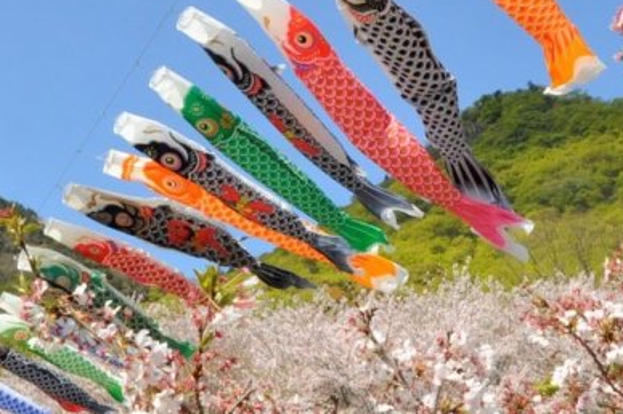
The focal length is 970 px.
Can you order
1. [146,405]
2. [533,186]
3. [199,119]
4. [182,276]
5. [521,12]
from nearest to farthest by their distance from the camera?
[146,405]
[521,12]
[199,119]
[182,276]
[533,186]

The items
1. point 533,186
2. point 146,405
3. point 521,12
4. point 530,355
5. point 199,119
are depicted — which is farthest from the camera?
point 533,186

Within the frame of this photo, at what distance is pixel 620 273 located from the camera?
3714 millimetres

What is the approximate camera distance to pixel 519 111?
195ft

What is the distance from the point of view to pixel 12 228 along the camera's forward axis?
3.91 m

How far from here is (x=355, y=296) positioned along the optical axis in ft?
12.5

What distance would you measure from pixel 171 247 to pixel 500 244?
4.39m

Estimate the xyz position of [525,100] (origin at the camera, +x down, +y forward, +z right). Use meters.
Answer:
(-6.77, 61.37, 13.67)

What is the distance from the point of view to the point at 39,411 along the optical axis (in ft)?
52.7

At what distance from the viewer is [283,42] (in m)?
9.90

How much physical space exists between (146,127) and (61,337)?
751 cm

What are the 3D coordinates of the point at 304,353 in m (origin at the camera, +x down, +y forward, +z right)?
(2.57, 16.79, -0.12)

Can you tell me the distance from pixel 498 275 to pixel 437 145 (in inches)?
916

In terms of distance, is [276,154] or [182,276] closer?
[276,154]

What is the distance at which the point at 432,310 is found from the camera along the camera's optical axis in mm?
19548

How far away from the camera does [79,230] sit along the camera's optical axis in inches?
516

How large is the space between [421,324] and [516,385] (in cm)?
1466

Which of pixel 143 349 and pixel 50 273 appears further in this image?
pixel 50 273

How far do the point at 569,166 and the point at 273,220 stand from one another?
3755 cm

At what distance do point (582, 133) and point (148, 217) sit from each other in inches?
1795

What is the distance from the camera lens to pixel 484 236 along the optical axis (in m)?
11.5

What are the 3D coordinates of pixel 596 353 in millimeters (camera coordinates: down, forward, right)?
(551, 3541, 1072)
